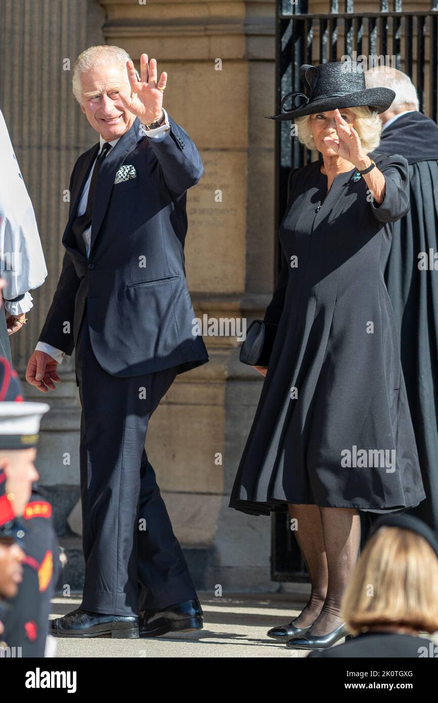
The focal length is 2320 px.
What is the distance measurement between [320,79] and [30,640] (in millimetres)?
4354

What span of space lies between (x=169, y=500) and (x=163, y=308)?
12.3 ft

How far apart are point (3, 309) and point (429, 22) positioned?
12.0ft

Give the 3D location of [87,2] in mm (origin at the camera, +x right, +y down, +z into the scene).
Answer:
(-697, -1853, 12328)

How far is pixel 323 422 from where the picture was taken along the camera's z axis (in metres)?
8.17

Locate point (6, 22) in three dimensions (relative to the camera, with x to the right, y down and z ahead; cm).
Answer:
(-111, -173, 1219)

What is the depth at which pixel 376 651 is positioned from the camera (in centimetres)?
411

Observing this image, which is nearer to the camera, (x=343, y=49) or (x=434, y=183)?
(x=434, y=183)

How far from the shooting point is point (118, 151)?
8687 millimetres

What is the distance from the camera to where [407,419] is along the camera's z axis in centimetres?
853

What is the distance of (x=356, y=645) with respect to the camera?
412 cm

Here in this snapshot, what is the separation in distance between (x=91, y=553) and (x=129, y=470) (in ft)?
1.10

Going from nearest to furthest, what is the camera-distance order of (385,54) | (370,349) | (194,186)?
1. (370,349)
2. (385,54)
3. (194,186)

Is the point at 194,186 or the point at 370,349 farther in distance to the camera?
the point at 194,186

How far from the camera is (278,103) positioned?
10.7 m

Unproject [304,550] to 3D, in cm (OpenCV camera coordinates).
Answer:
(32, 74, 864)

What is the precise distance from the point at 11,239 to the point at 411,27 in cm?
342

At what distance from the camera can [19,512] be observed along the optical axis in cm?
481

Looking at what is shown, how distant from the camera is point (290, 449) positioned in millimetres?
8344

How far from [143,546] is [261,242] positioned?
155 inches

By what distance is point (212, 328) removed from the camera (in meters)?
12.2

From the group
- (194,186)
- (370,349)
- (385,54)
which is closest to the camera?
(370,349)

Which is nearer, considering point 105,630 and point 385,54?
point 105,630
